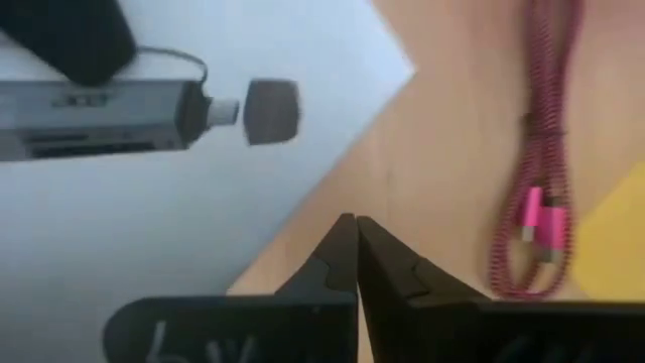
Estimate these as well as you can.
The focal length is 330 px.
[request] Let me know the depth of pixel x=612, y=39.
[reply] 15.8 cm
[request] From where this photo was taken, how far away is pixel x=395, y=175?
[reply] 15.4 cm
[request] Guess how far pixel x=611, y=288 is from the lens.
[reply] 15.5 cm
[request] Depth of pixel x=375, y=14 from the viewer?
[reply] 15.4 cm
[request] how far away is pixel x=522, y=197 from the camera in this shot
[reply] 15.0 cm
